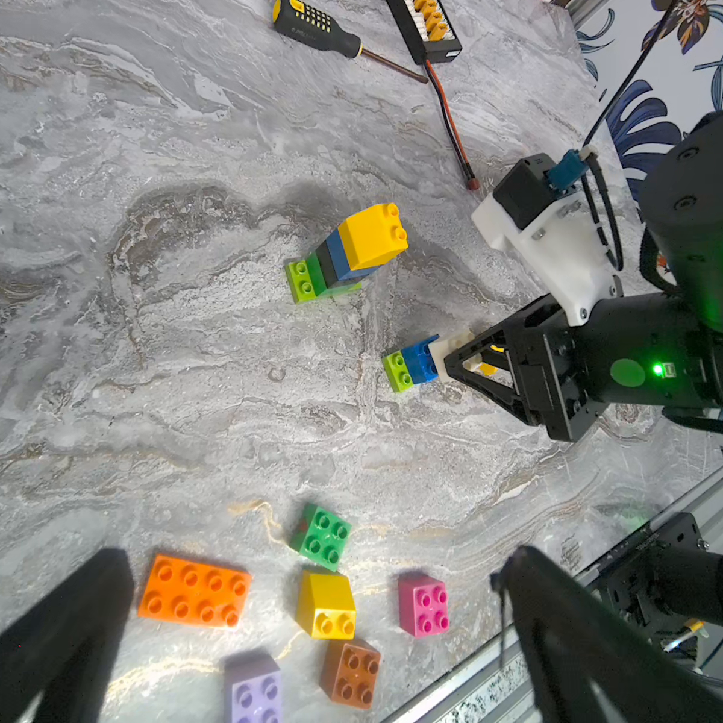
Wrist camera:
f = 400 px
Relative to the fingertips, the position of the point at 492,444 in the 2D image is higher.
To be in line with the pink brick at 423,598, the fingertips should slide 3 inches right.
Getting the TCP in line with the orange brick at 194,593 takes 3 inches left and 6 inches down.
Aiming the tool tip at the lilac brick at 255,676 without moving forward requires 2 inches left and 8 inches down.
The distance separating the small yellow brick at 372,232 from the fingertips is 9 inches.
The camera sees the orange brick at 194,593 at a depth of 10 inches.
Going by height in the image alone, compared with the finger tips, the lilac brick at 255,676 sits lower.
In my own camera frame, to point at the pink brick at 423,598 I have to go down.
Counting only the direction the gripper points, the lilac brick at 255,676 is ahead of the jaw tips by 3 inches.
